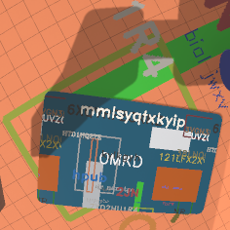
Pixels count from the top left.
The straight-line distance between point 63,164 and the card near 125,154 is 2.9 centimeters.
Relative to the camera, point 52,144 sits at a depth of 12.7 centimeters.
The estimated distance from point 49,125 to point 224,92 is 8.6 centimeters.
